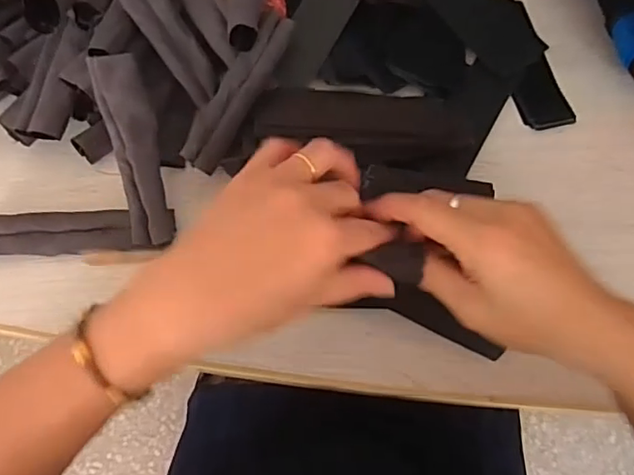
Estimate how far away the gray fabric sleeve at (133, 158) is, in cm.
42.5
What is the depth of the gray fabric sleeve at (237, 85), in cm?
44.8
